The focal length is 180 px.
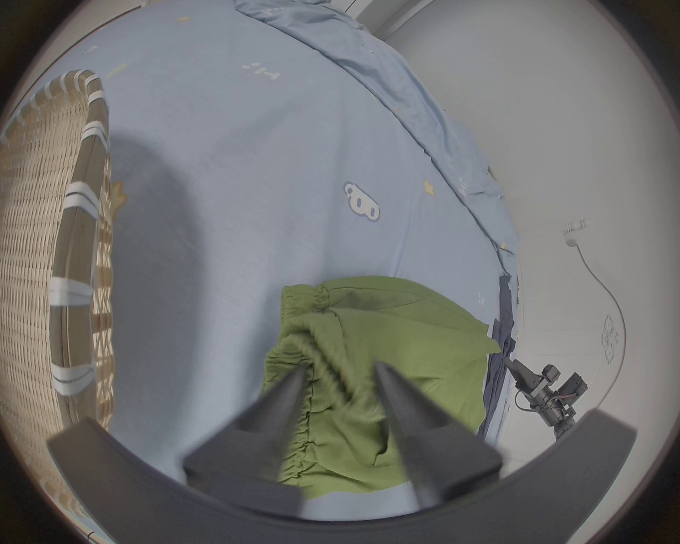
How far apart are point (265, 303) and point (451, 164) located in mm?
496

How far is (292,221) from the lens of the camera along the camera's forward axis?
148mm

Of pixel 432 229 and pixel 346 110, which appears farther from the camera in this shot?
pixel 432 229

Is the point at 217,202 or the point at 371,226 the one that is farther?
the point at 371,226

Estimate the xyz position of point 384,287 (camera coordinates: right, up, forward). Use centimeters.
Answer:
(4.0, -1.3, 16.2)

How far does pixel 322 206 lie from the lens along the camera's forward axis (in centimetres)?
16.7

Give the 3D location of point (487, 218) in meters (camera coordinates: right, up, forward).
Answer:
(0.453, 0.165, 0.458)

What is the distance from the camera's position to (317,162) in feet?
0.566

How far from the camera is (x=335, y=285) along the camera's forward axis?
0.457 feet

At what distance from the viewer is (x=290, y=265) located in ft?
0.466

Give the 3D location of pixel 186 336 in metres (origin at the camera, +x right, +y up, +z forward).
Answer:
(-0.100, -0.042, 0.094)

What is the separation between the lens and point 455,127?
40.5 centimetres

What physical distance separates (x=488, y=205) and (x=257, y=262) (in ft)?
2.080

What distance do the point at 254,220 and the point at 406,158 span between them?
0.283 metres

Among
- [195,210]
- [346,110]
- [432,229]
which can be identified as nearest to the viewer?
[195,210]

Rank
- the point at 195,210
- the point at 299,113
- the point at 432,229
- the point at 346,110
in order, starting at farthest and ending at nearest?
the point at 432,229 > the point at 346,110 > the point at 299,113 > the point at 195,210

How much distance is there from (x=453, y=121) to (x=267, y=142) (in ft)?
1.992

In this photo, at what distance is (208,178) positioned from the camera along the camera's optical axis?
4.46 inches

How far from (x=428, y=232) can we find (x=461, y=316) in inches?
5.83

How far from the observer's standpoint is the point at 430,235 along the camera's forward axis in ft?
0.899

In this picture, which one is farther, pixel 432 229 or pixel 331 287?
pixel 432 229

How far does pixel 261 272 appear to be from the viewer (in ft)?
0.423

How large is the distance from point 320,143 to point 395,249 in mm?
151
